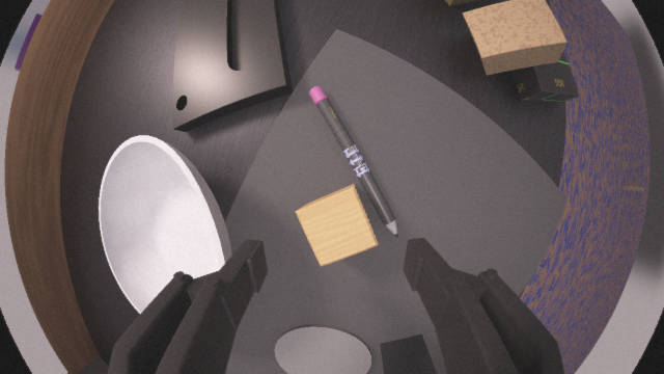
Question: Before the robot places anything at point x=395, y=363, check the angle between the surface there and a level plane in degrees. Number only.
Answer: 90

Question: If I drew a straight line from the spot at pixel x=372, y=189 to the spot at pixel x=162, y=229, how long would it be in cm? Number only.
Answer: 19.7

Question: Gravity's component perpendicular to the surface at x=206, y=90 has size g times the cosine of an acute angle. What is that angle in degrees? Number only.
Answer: 0

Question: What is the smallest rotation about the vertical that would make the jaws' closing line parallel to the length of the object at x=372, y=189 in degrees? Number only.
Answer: 61

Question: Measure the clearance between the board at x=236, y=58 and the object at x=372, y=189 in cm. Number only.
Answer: 1.4

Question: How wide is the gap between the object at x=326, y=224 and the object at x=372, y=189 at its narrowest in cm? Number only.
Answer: 0.4

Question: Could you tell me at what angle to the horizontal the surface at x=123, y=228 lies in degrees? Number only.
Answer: 53

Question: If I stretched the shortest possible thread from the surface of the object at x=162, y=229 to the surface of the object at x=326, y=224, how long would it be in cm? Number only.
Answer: 4.5

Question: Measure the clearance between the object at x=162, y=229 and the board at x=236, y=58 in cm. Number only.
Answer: 2.4

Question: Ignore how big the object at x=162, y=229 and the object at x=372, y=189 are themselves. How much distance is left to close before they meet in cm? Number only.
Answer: 8.8

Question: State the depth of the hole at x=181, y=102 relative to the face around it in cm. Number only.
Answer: 1.0

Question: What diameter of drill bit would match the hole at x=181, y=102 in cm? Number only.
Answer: 1.4

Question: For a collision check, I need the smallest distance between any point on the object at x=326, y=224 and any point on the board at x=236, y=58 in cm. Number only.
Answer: 8.0

